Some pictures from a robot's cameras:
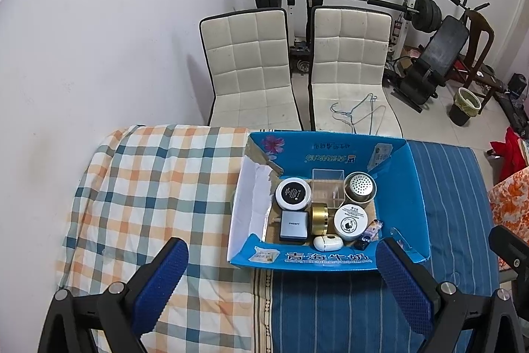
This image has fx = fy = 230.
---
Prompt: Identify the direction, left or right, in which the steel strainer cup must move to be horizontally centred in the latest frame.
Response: left

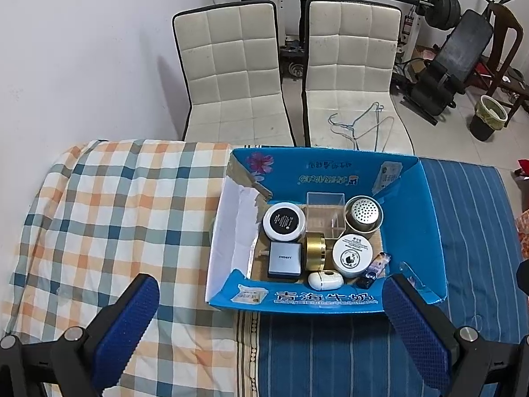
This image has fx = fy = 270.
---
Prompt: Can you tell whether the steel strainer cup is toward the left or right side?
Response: right

